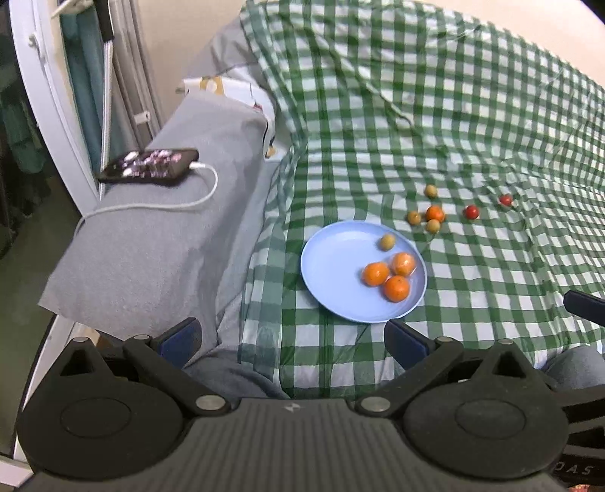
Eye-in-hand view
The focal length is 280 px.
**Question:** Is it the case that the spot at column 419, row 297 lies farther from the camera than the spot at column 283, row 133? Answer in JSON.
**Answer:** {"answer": false}

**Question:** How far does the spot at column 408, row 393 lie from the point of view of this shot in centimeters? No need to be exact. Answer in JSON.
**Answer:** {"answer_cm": 6}

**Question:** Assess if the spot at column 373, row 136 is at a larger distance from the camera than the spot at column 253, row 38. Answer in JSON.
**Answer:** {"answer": true}

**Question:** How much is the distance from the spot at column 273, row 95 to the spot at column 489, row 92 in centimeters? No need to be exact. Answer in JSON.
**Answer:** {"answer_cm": 61}

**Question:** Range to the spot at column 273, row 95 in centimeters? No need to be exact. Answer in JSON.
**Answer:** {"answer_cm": 62}

